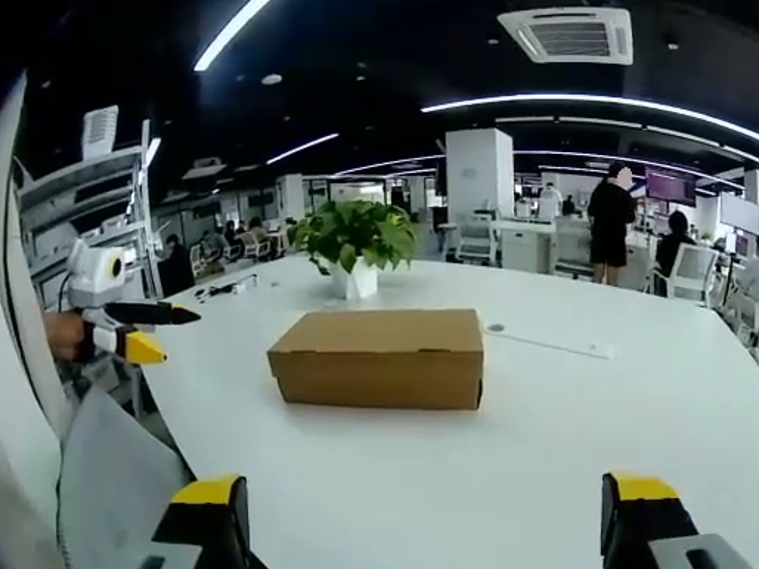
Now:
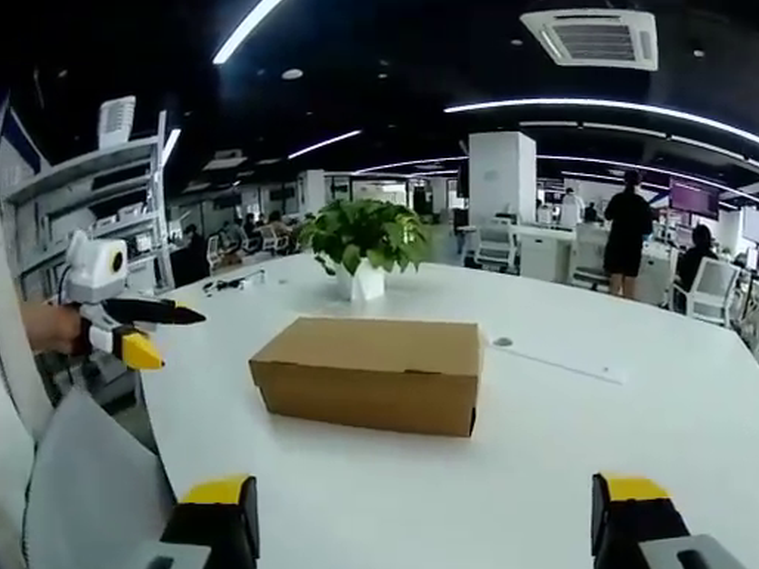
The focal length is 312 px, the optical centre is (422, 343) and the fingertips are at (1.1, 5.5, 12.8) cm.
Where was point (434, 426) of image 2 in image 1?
[443, 401]
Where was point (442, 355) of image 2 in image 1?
[447, 336]
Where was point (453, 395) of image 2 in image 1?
[460, 371]
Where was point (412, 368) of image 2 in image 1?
[425, 348]
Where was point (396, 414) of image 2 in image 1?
[407, 393]
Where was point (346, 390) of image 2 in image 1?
[362, 373]
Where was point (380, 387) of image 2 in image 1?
[393, 369]
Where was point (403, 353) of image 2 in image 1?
[412, 337]
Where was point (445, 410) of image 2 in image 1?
[453, 385]
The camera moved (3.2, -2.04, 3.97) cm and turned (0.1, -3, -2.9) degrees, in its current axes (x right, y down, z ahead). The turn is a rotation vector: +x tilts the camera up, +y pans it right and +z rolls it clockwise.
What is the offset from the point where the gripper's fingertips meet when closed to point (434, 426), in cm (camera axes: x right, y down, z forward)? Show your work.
In image 1: (443, 401)
Lens distortion: small
Corrected for the turn = (443, 401) rotated by (-0.1, 3, 2.9) degrees = (456, 403)
Parallax in y = 403 - 426 = -23 px
Pixels from centre = 403 - 343 = 60 px
Depth = (focal length * move down - pixels from centre * move ahead) / parallax = (312 * (-2.04) - 60 * 3.97) / (-23) = (-636.48 - 238.2) / (-23) = -874.68 / (-23) = 38.0 cm
Right of the camera ≈ 1.5 cm
Down from the camera ≈ 10.4 cm
From the fingertips = (right, down, depth) - fingertips = (1.5, 10.4, 38.0) - (1.1, 5.5, 12.8) = (0.4, 4.9, 25.2) cm
Between the fingers? no
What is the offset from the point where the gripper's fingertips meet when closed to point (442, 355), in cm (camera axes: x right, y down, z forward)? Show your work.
In image 1: (447, 336)
Lens distortion: small
Corrected for the turn = (447, 336) rotated by (-0.1, 3, 2.9) degrees = (464, 338)
Parallax in x = 464 - 442 = 22 px
Pixels from centre = 464 - 422 = 42 px
Depth = (focal length * move right - pixels from centre * move ahead) / parallax = (312 * 3.2 - 42 * 3.97) / 22 = (998.4 - 166.74) / 22 = 831.66 / 22 = 37.8 cm
Right of the camera = (x - centre x) * depth / focal length = (442 - 422) * 37.8 / 312 = 2.4 cm
Down from the camera = (y - centre y) * depth / focal length = (355 - 343) * 37.8 / 312 = 1.5 cm
From the fingertips = (right, down, depth) - fingertips = (2.4, 1.5, 37.8) - (1.1, 5.5, 12.8) = (1.3, -4.0, 25.0) cm
Between the fingers? no
